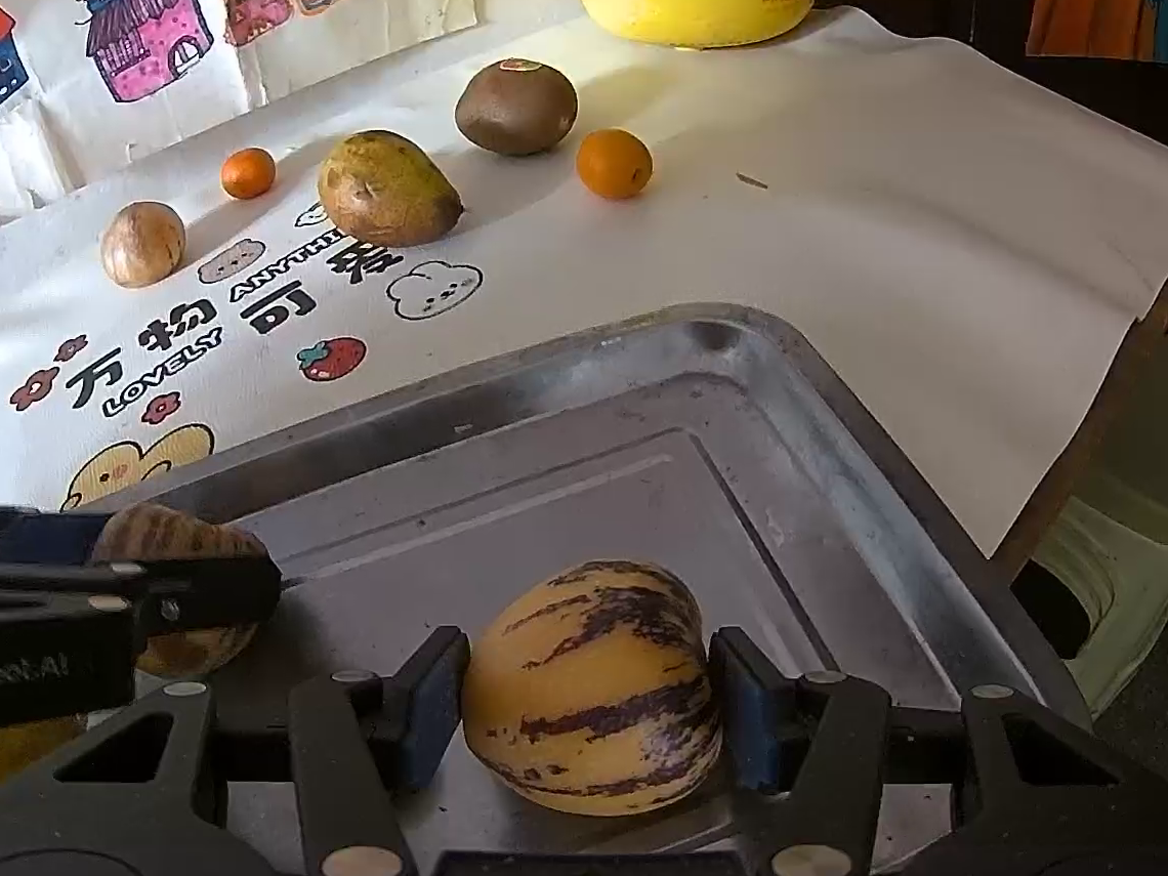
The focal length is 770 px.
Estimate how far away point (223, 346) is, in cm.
30.9
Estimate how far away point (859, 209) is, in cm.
31.5
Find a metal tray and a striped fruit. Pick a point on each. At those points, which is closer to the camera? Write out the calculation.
Metal tray: pixel (696, 442), depth ≈ 23.1 cm
Striped fruit: pixel (588, 705), depth ≈ 11.4 cm
Depths: 11.4 < 23.1
Closer to the camera: striped fruit
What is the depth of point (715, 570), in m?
0.200
